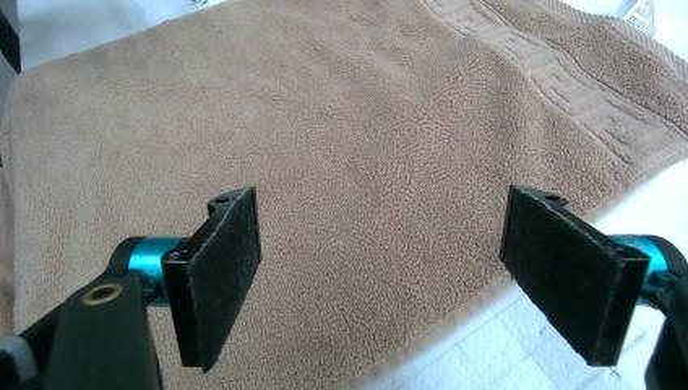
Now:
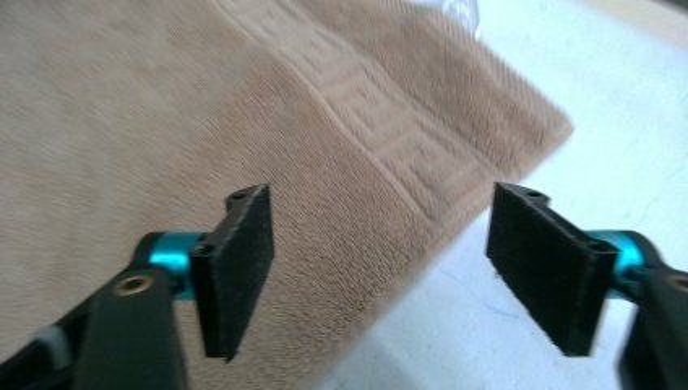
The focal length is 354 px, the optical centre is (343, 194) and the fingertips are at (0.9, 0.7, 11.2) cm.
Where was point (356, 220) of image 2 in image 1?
[569, 156]
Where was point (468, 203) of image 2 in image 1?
[660, 156]
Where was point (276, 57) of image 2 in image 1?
[487, 45]
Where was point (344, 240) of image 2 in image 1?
[558, 170]
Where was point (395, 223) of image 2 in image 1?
[600, 163]
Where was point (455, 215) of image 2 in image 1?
[651, 162]
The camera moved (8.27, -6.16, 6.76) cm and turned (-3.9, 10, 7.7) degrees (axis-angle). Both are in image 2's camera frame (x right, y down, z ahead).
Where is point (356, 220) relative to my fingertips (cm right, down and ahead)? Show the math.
Match in image 1: (569, 156)
Lens distortion: small
With the camera's turn undone = (569, 156) rotated by (3.9, -10, -7.7) degrees = (484, 112)
Parallax in x = 484 - 356 = 128 px
Pixels from centre = 484 - 343 = 141 px
Depth = (focal length * move right - pixels from centre * move ahead) / parallax = (354 * 8.27 - 141 * 6.76) / 128 = (2927.58 - 953.16) / 128 = 1974.42 / 128 = 15.4 cm
Right of the camera = (x - centre x) * depth / focal length = (356 - 343) * 15.4 / 354 = 0.6 cm
Down from the camera = (y - centre y) * depth / focal length = (220 - 194) * 15.4 / 354 = 1.1 cm
From the fingertips = (right, down, depth) - fingertips = (0.6, 1.1, 15.4) - (0.9, 0.7, 11.2) = (-0.3, 0.4, 4.2) cm
Would the fingertips close on that exact spot? no
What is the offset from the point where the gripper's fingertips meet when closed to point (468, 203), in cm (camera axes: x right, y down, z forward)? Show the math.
Match in image 1: (660, 156)
Lens distortion: small
With the camera's turn undone = (660, 156) rotated by (3.9, -10, -7.7) degrees = (558, 104)
Parallax in y = 104 - 203 = -99 px
Pixels from centre = 104 - 194 = -90 px
Depth = (focal length * move down - pixels from centre * move ahead) / parallax = (354 * (-6.16) - (-90) * 6.76) / (-99) = (-2180.64 - (-608.4)) / (-99) = -1572.24 / (-99) = 15.9 cm
Right of the camera = (x - centre x) * depth / focal length = (468 - 343) * 15.9 / 354 = 5.6 cm
Down from the camera = (y - centre y) * depth / focal length = (203 - 194) * 15.9 / 354 = 0.4 cm
From the fingertips = (right, down, depth) - fingertips = (5.6, 0.4, 15.9) - (0.9, 0.7, 11.2) = (4.7, -0.3, 4.7) cm
Would the fingertips close on that exact spot? no
